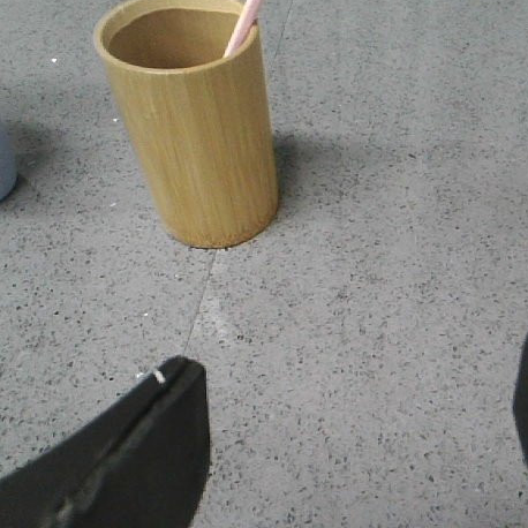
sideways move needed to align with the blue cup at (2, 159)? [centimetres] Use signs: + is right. -23.3
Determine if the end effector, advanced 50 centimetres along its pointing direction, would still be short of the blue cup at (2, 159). No.
